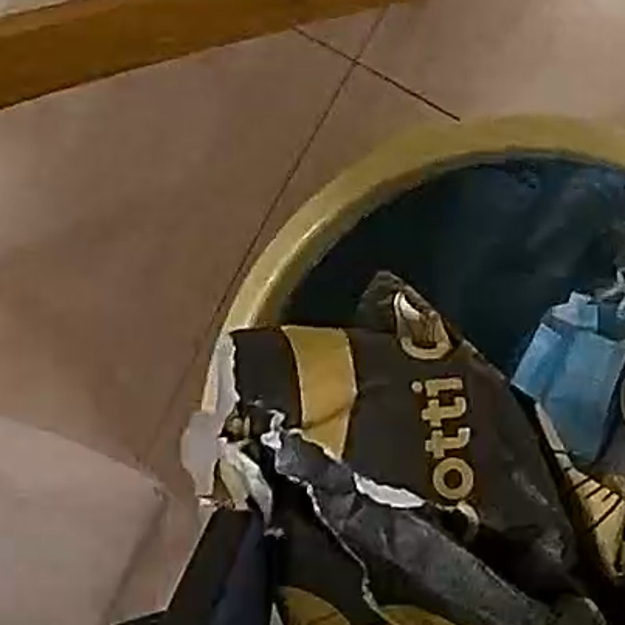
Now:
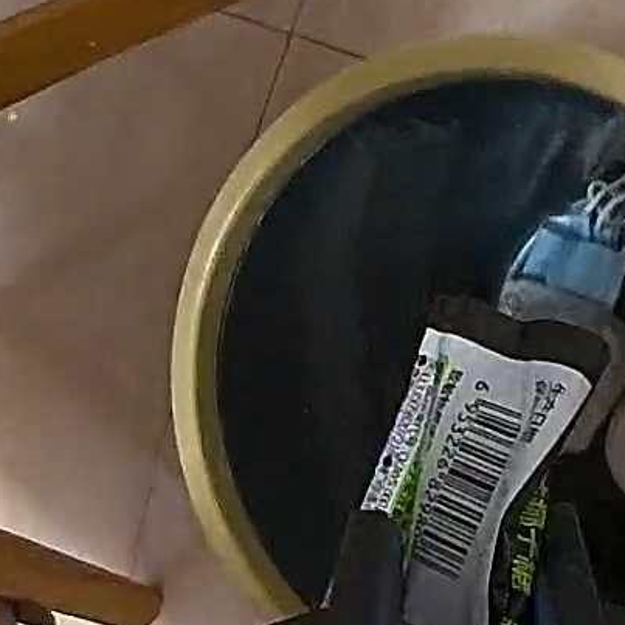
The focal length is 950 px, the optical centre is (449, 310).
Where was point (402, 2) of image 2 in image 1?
[472, 50]
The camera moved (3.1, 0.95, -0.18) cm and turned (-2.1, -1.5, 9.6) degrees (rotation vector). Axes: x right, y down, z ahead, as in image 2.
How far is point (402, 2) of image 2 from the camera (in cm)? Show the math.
Same point in image 1: (472, 50)
Lens distortion: too large to triangulate
Estimated depth ≈ 62.5 cm
